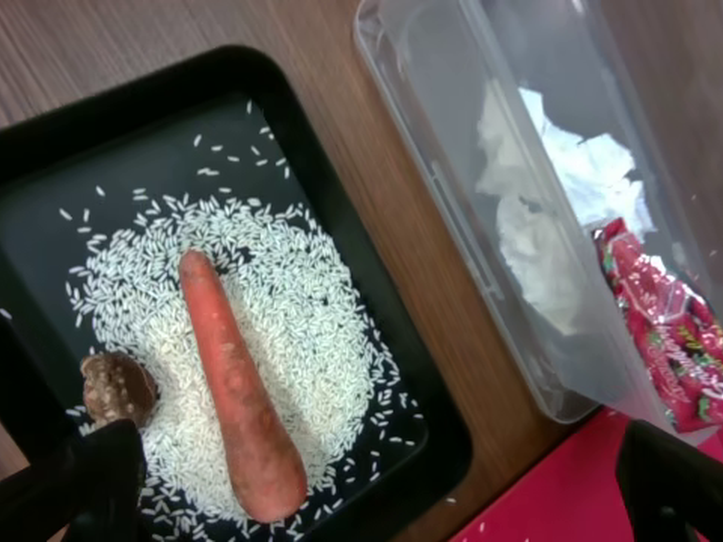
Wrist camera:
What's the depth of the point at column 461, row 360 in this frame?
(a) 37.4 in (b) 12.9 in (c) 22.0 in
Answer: (b) 12.9 in
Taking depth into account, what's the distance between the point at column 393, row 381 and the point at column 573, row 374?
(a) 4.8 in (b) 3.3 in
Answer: (a) 4.8 in
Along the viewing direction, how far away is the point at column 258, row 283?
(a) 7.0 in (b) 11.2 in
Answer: (b) 11.2 in
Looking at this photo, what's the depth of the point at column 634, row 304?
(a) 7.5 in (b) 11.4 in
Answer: (b) 11.4 in
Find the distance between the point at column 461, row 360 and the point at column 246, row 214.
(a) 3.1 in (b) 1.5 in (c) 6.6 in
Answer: (c) 6.6 in
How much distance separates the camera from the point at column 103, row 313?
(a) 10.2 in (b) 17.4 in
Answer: (a) 10.2 in
